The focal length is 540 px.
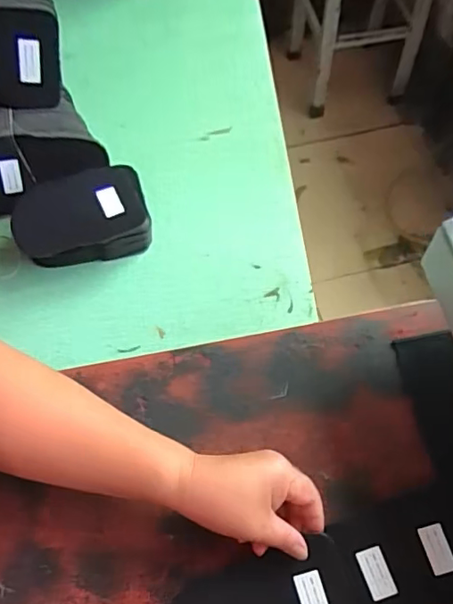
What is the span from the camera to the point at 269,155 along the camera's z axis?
80.0 cm

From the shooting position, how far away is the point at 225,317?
655mm

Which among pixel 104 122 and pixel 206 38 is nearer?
pixel 104 122

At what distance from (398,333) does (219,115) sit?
436 mm

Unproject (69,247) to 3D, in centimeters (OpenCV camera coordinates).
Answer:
(-17.6, -5.0, 64.4)

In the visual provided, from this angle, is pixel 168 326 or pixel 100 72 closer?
pixel 168 326

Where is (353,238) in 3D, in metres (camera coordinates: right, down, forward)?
(0.370, -0.157, 1.672)

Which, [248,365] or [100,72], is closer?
[248,365]

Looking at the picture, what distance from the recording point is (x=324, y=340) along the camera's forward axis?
1.772 feet

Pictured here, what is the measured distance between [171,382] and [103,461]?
14.0cm

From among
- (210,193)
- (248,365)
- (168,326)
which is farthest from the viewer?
(210,193)

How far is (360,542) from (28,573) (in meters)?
0.283

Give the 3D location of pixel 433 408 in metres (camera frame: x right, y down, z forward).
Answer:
(0.193, 0.102, 0.492)

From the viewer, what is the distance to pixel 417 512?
1.439 ft

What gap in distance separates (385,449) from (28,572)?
13.16 inches

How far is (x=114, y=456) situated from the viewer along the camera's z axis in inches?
15.31

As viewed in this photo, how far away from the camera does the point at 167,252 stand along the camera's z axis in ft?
2.312

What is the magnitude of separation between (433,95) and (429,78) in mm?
49

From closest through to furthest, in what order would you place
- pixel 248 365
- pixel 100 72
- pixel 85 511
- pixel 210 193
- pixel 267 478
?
pixel 267 478
pixel 85 511
pixel 248 365
pixel 210 193
pixel 100 72

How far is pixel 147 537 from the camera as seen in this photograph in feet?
1.442

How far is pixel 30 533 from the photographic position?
0.438 m

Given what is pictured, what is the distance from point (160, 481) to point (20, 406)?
115mm

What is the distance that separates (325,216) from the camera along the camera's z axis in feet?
5.616
